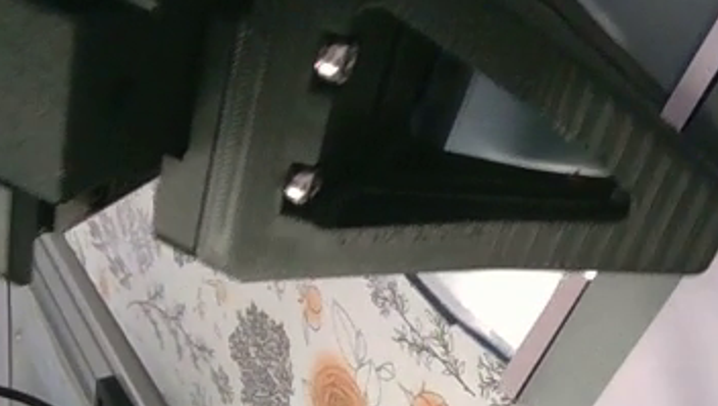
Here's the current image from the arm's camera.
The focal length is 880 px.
How far is the point at (704, 115) from where the picture was taken? Measure in centimetres.
Answer: 12.6
Depth estimate for the point at (243, 127), please. Measure in centimetres.
Answer: 13.0
Judge whether the point at (714, 21) lies more than 30 cm away from the camera. Answer yes or no.
Answer: No.
